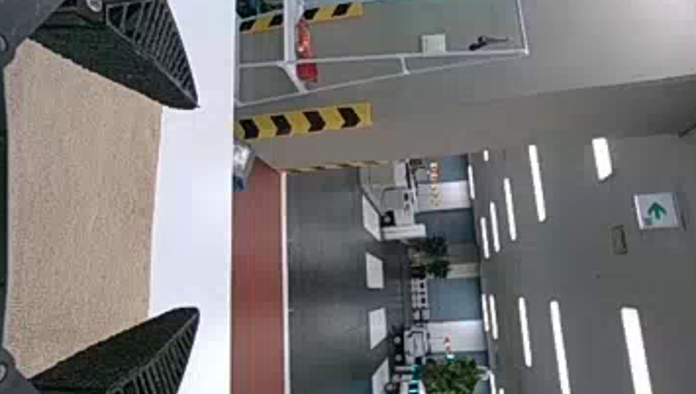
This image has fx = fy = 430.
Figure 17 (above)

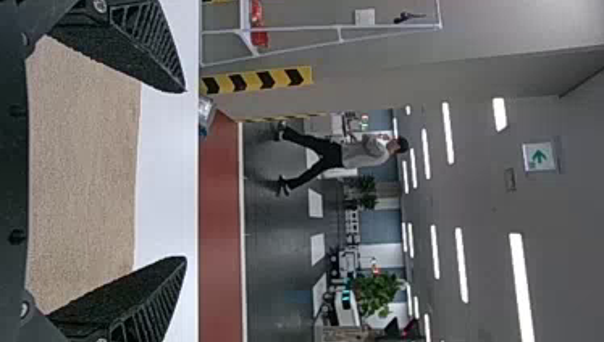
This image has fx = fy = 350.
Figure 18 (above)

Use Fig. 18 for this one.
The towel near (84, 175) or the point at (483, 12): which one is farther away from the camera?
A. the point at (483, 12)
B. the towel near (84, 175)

A.

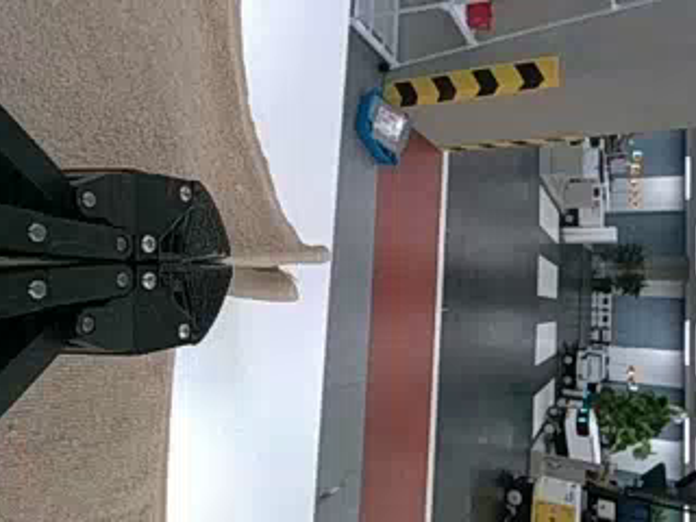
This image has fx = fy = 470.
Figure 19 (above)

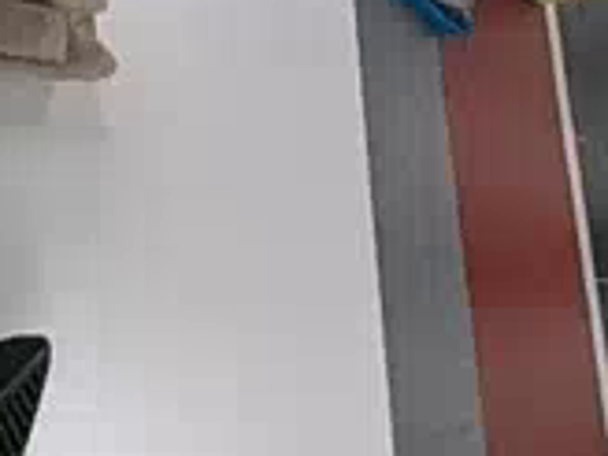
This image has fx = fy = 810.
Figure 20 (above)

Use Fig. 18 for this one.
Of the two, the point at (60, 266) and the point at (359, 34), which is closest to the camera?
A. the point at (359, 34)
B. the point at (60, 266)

B.

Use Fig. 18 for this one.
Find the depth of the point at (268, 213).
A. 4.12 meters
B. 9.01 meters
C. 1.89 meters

A.

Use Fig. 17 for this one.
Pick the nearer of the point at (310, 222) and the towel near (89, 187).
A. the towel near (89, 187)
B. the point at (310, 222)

A.

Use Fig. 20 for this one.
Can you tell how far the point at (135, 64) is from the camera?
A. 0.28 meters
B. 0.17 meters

A.

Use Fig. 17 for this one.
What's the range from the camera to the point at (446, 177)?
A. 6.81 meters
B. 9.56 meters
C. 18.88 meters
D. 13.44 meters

D.

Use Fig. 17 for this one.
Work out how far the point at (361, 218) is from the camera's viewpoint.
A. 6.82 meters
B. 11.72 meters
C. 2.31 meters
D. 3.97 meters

A.

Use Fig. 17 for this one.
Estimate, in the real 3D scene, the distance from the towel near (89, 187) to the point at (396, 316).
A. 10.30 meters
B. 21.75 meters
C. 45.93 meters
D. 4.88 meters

A.

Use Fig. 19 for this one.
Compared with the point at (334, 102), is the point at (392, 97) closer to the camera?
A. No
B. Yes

A.

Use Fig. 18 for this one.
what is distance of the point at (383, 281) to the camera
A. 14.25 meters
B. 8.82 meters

B.

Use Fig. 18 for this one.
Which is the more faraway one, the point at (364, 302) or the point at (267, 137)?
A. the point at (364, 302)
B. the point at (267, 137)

A.

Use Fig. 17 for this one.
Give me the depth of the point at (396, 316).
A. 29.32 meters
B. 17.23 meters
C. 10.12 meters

C.

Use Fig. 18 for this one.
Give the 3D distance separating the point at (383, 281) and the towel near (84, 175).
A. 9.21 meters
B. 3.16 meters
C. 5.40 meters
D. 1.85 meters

A.

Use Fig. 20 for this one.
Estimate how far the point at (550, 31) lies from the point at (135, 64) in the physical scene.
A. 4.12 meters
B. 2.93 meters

B.

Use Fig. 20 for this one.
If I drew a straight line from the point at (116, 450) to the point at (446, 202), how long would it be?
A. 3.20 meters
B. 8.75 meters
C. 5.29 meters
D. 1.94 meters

D.

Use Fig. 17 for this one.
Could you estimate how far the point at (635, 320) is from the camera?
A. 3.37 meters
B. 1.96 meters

A.

